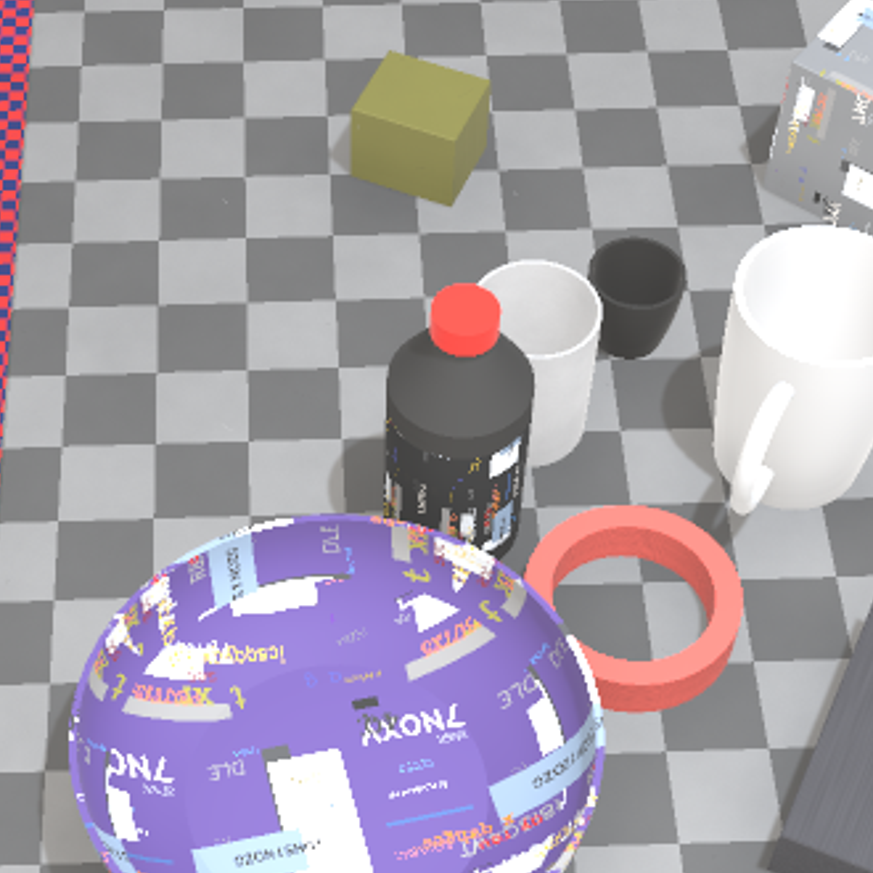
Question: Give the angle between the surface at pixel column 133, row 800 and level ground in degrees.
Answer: 40

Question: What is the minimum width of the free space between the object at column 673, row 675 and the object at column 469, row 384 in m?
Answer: 0.017

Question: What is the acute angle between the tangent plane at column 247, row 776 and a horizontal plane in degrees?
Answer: 0

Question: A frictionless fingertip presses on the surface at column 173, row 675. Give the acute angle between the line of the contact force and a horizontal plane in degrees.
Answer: 50

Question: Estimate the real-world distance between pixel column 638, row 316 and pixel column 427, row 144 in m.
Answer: 0.159

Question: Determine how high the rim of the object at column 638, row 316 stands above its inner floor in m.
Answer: 0.040

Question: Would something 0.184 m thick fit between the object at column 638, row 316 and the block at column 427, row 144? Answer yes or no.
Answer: No.

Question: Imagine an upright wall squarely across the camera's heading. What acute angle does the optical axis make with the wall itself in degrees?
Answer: 39

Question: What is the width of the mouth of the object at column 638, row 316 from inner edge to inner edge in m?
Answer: 0.045

